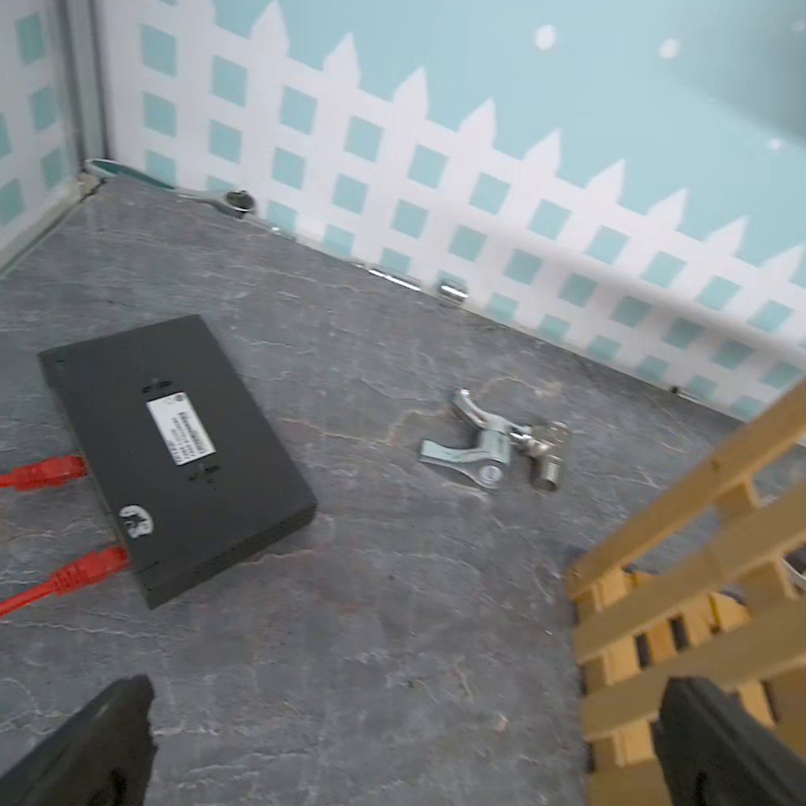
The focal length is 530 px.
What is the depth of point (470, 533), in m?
0.360
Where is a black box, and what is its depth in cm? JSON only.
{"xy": [206, 492], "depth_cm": 29.0}
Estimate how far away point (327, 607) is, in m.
0.300
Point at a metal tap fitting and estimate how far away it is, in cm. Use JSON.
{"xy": [536, 440], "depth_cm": 40.2}
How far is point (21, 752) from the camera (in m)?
0.223
